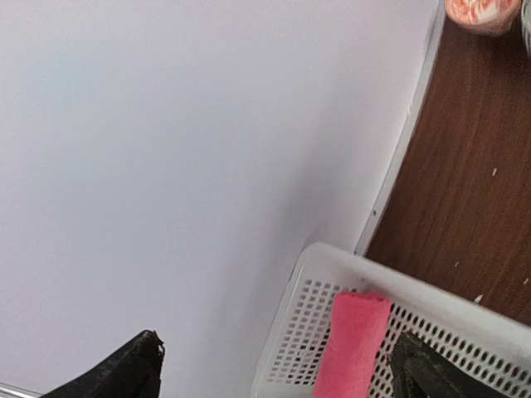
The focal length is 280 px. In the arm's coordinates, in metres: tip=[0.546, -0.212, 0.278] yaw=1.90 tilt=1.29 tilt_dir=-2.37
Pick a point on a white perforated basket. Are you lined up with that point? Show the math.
White perforated basket: at (487, 344)
Where the gripper would land if lowered straight down: (481, 342)
Error right in the image ≈ 0.007 m
Error up in the image ≈ -0.004 m
Image right, in the arm's axes = (cos(yaw), sin(yaw)) = (cos(1.90), sin(1.90)) = (-0.323, 0.946)
Image up, in the arm's axes = (-sin(yaw), cos(yaw)) = (-0.946, -0.323)
Move = error right * image right + error up * image up = 0.007 * (-0.323, 0.946) + (-0.004) * (-0.946, -0.323) = (0.002, 0.008) m
New position = tip + move = (0.546, -0.212) + (0.002, 0.008) = (0.548, -0.204) m
Length of the move = sqrt(0.002^2 + 0.008^2) = 0.008 m
Lined up (within 0.02 m)? 0.008 < 0.02, so yes
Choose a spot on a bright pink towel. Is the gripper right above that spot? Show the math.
Bright pink towel: at (360, 315)
Where the gripper would land if lowered straight down: (481, 342)
Error right in the image ≈ -0.109 m
Error up in the image ≈ 0.059 m
Image right, in the arm's axes = (cos(yaw), sin(yaw)) = (cos(1.90), sin(1.90)) = (-0.323, 0.946)
Image up, in the arm's axes = (-sin(yaw), cos(yaw)) = (-0.946, -0.323)
Move = error right * image right + error up * image up = -0.109 * (-0.323, 0.946) + 0.059 * (-0.946, -0.323) = (-0.021, -0.122) m
New position = tip + move = (0.546, -0.212) + (-0.021, -0.122) = (0.525, -0.334) m
Length of the move = sqrt((-0.021)^2 + (-0.122)^2) = 0.124 m
Lined up (within 0.02 m)? 0.124 >= 0.02, so no
